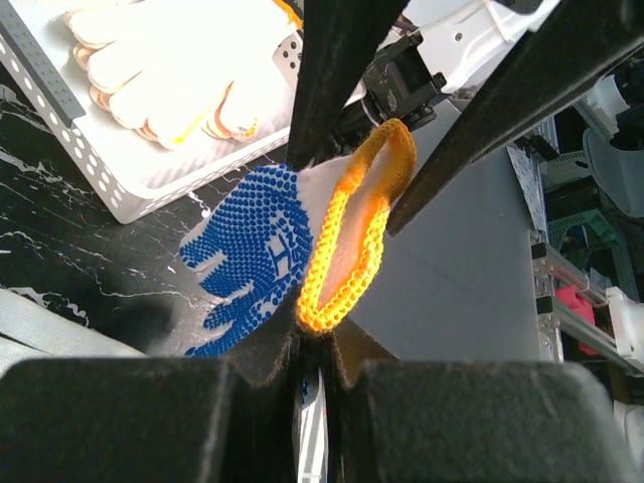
Please say whether the glove at (249, 252) lies to the right of the robot's hand.
A. No
B. Yes
A.
How much farther forward along the tool axis is the glove at (249, 252) than the fingertips?
A. 79 millimetres
B. 12 millimetres
C. 42 millimetres
D. 22 millimetres
C.
Say whether the arm needs to shift left or right to align with the white storage basket at (32, 45).
A. left
B. right
A.
